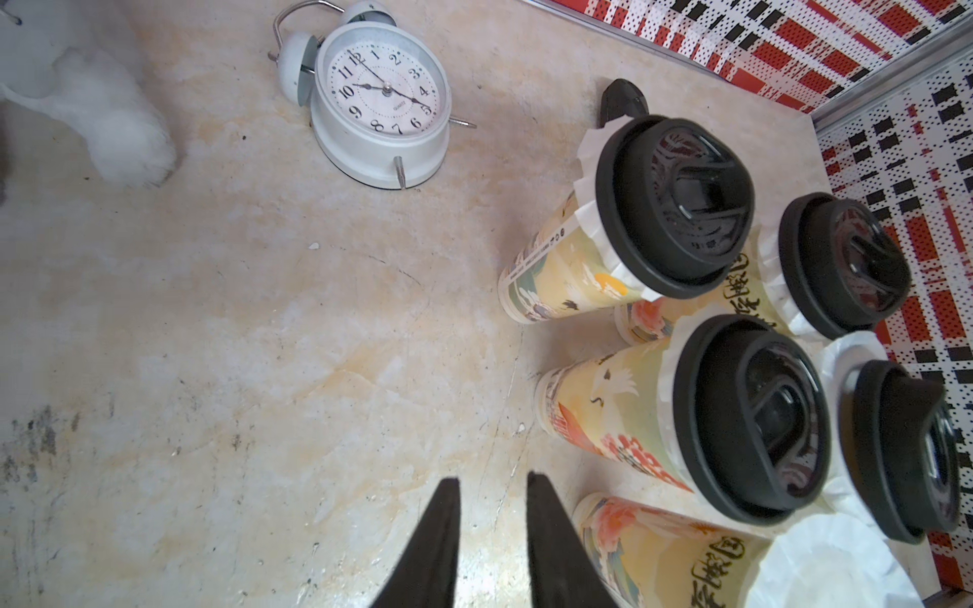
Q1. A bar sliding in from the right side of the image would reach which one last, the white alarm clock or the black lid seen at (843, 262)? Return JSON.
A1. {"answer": "the white alarm clock"}

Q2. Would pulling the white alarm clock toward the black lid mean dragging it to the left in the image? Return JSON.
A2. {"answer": "no"}

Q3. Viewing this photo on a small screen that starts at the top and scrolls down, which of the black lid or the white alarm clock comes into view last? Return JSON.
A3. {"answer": "the black lid"}

